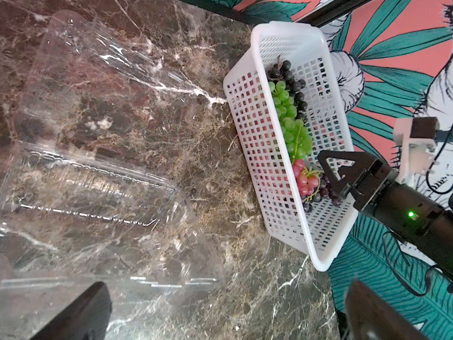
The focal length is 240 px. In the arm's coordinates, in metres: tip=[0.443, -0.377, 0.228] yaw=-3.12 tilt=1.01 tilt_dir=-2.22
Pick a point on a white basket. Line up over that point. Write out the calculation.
White basket: at (271, 162)
Spot straight below the gripper: (76, 252)
Error right in the picture ≈ 0.220 m
Error up in the picture ≈ 0.107 m
Picture right, in the arm's axes = (cos(yaw), sin(yaw)) = (cos(-3.12), sin(-3.12)) = (-1.000, -0.022)
Picture up, in the arm's axes = (-sin(yaw), cos(yaw)) = (0.022, -1.000)
Move = error right × picture right + error up × picture up = 0.220 × (-1.000, -0.022) + 0.107 × (0.022, -1.000) = (-0.218, -0.112) m
Target = tip + move = (0.443, -0.377) + (-0.218, -0.112) = (0.225, -0.489) m
Length of the move = √((-0.218)² + (-0.112)²) = 0.245 m
Lined up already (within 0.02 m)? 0.245 ≥ 0.02, so no
